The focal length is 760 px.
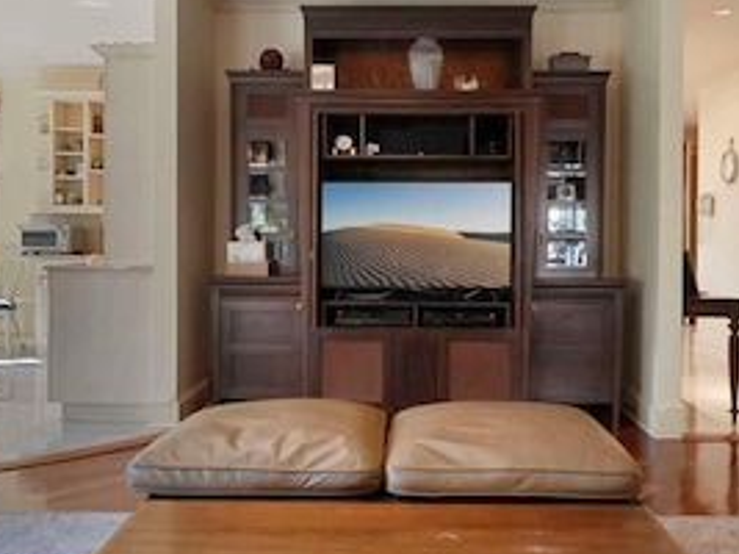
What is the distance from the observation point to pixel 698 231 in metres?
7.51

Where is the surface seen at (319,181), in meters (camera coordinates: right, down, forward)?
(-0.29, -0.59, 4.61)

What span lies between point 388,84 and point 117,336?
2.28 metres

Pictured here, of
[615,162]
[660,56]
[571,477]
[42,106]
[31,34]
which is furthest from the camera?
[42,106]

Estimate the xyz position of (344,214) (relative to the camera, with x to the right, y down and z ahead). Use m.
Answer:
(-0.15, -0.39, 4.73)

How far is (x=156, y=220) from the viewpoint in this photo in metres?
4.18

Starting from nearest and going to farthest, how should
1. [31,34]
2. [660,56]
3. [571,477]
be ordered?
1. [571,477]
2. [660,56]
3. [31,34]

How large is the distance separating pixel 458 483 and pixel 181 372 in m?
2.83

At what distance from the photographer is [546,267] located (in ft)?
15.3

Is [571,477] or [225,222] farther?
[225,222]

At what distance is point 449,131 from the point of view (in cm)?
476

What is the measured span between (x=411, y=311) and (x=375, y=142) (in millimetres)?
1097

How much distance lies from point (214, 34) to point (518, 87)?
6.57ft

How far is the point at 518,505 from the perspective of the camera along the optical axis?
5.79ft

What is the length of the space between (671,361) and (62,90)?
604cm

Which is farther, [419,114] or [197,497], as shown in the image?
[419,114]

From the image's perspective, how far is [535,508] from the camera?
174 centimetres

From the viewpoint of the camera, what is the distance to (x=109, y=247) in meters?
4.66

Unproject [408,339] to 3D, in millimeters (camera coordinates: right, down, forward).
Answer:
(237, 363, 4465)

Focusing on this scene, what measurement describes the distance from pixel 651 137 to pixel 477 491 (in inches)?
119

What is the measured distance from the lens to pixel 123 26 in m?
5.98

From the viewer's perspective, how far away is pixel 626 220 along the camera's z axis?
15.7 feet

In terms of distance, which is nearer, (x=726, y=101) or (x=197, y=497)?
(x=197, y=497)
